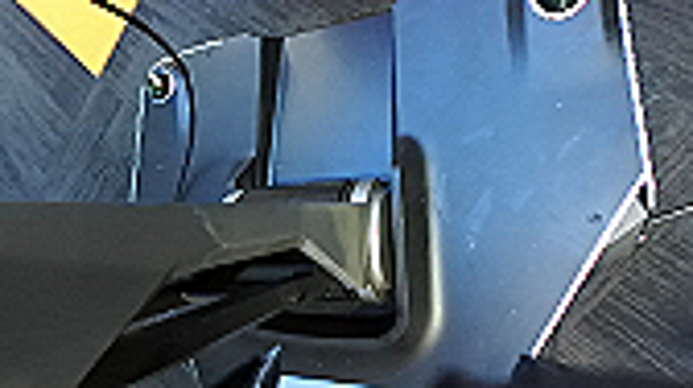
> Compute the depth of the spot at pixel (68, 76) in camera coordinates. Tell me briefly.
It's 1.070 m away.
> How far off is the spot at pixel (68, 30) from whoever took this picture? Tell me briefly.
That's 1.069 m.
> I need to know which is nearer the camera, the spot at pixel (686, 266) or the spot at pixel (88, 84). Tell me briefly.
The nearer one is the spot at pixel (686, 266).
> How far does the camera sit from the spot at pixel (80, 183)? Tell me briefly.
About 1.072 m.
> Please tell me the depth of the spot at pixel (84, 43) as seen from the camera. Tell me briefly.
Close to 1.054 m.
